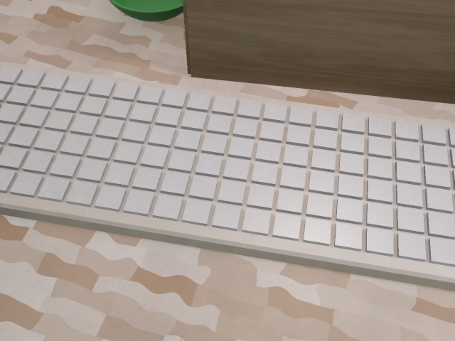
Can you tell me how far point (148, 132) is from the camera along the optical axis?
1.182 feet

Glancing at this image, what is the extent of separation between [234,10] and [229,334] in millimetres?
219

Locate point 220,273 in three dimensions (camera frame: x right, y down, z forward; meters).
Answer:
(-0.005, 0.064, 0.311)

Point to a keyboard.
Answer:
(230, 172)

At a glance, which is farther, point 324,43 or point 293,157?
point 324,43

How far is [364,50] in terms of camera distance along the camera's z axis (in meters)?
0.370

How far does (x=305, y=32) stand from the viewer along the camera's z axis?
36.5 cm

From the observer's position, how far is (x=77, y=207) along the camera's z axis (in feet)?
1.058

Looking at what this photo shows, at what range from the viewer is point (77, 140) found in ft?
1.154

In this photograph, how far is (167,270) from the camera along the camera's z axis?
0.312m

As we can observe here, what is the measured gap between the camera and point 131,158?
34.3 cm

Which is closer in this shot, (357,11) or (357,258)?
(357,258)

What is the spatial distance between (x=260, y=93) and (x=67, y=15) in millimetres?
200

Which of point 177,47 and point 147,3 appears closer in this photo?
point 177,47

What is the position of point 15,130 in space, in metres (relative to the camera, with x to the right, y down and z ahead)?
(-0.150, -0.028, 0.356)

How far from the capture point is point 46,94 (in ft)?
1.241

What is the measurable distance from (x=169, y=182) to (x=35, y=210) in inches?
3.41

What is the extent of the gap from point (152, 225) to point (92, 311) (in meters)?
0.061
